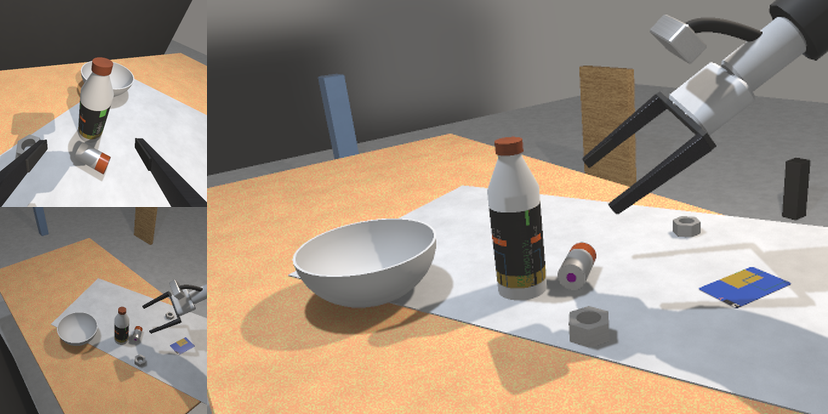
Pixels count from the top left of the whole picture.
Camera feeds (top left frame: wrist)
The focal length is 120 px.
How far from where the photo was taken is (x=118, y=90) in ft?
1.112

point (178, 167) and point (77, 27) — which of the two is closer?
point (178, 167)

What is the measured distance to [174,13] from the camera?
762 mm

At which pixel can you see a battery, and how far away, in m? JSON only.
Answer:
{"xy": [92, 158], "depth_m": 0.223}

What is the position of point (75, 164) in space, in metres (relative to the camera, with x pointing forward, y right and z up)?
(0.239, -0.056, -0.118)

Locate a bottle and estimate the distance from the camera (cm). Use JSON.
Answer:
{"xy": [95, 100], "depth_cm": 19.1}

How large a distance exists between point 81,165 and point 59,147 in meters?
0.059

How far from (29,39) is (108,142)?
0.500 m

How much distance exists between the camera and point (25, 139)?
0.233 m

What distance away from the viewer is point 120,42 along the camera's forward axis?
70.9cm

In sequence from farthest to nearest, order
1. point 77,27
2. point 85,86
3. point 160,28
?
point 160,28
point 77,27
point 85,86

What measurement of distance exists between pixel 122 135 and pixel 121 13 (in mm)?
587

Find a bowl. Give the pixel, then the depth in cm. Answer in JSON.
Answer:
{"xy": [116, 77], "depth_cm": 45.3}

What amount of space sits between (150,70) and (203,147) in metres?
0.376

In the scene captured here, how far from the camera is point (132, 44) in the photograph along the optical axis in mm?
761

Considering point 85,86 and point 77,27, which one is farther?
point 77,27

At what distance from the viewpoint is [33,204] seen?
0.610 ft

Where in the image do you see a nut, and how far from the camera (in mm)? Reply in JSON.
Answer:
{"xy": [25, 143], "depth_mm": 238}

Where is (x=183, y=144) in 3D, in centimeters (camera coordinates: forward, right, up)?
(32.3, 19.9, -10.2)

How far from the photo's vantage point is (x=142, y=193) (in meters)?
0.226

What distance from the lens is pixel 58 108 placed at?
1.090 feet
